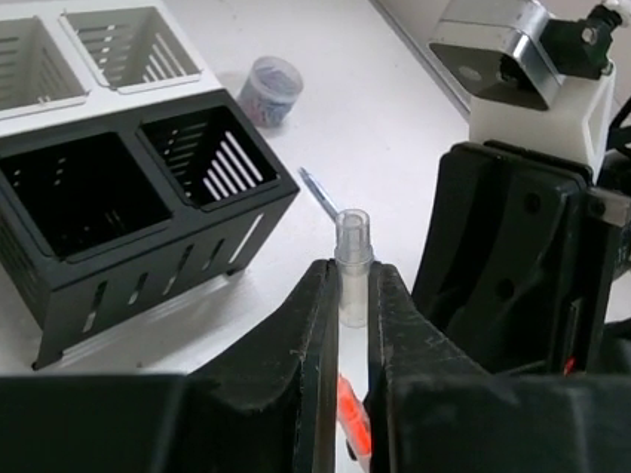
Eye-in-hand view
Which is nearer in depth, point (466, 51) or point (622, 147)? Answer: point (466, 51)
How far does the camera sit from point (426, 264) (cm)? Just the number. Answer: 23.0
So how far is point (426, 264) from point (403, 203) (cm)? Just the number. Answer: 45.3
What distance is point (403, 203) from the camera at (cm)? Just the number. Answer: 67.6
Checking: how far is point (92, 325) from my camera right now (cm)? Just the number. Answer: 42.3
